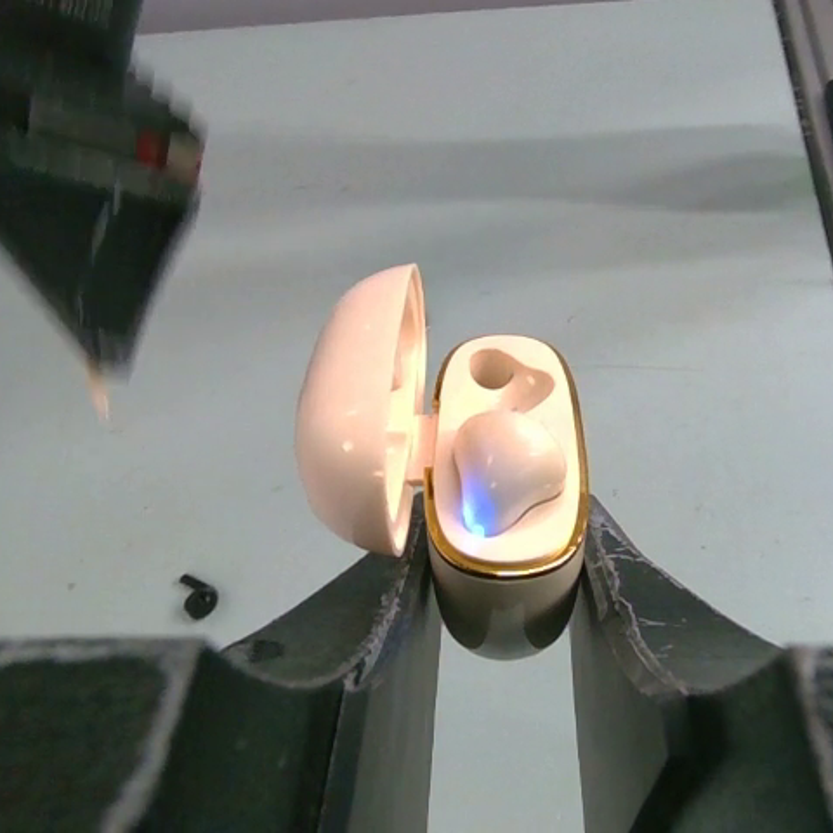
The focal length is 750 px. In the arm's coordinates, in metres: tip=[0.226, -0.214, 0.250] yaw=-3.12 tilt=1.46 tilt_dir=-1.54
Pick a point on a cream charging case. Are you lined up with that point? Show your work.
Cream charging case: at (491, 450)
Going straight down, the gripper lands at: (512, 512)
Error right in the picture ≈ 0.004 m
Error up in the picture ≈ -0.015 m (as if seen from straight overhead; perspective puts the point's pixel above the landing spot)
Picture right, in the arm's axes = (cos(yaw), sin(yaw)) = (cos(-3.12), sin(-3.12)) = (-1.000, -0.022)
Picture up, in the arm's axes = (-sin(yaw), cos(yaw)) = (0.022, -1.000)
Move = error right · picture right + error up · picture up = 0.004 · (-1.000, -0.022) + (-0.015) · (0.022, -1.000) = (-0.004, 0.015) m
Target = tip + move = (0.226, -0.214) + (-0.004, 0.015) = (0.222, -0.199) m
Distance to move = √((-0.004)² + 0.015²) = 0.016 m
Lined up (within 0.02 m)? 0.016 < 0.02, so yes
